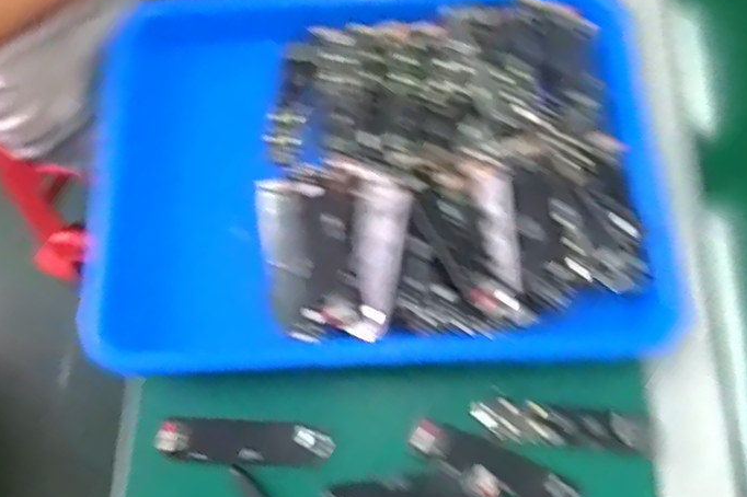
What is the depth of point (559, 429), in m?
0.397
